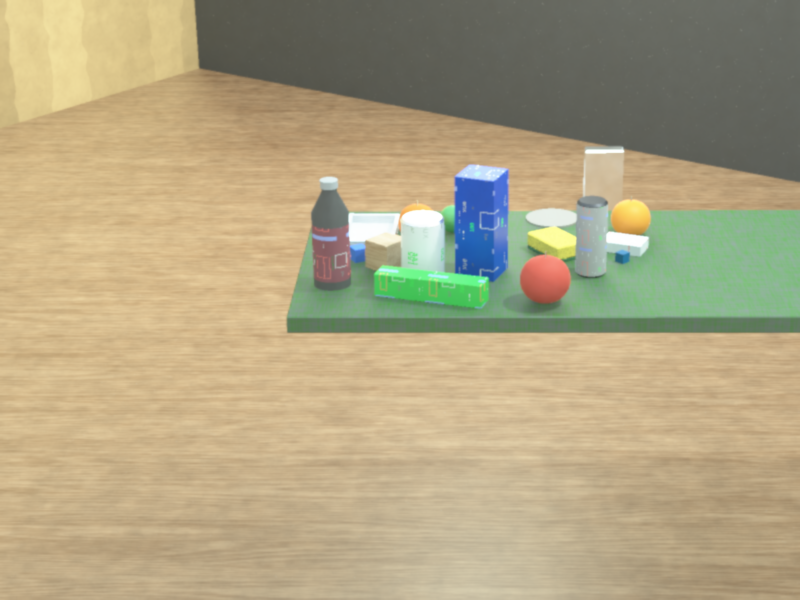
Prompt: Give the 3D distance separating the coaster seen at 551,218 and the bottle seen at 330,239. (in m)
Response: 0.53 meters

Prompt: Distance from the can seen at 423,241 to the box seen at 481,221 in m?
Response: 0.10 meters

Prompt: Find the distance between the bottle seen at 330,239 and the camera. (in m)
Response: 2.66 meters

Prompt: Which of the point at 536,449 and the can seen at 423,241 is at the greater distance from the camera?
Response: The point at 536,449

